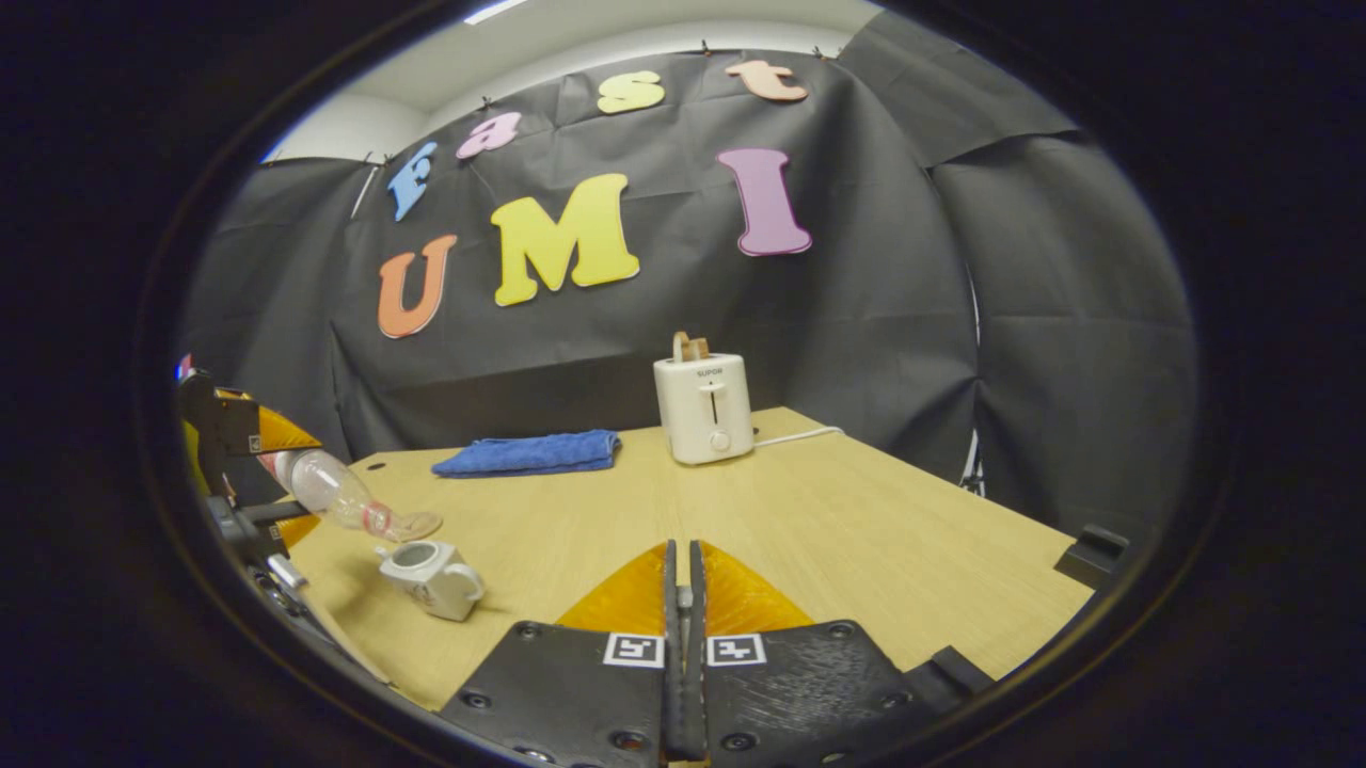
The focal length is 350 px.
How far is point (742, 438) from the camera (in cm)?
51.8
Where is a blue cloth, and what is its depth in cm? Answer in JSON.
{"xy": [576, 451], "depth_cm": 57.0}
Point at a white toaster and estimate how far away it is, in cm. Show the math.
Position in the image: (699, 385)
Edges: (660, 413), (748, 401)
Size in pixels = √((748 - 660)² + (413 - 401)²) = 89 px
True size ≈ 13.1 cm
Depth = focal length × true size / size in pixels = 350 × 13.1 / 89 = 51.5 cm
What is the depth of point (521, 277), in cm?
73.3
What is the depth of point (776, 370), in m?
0.747
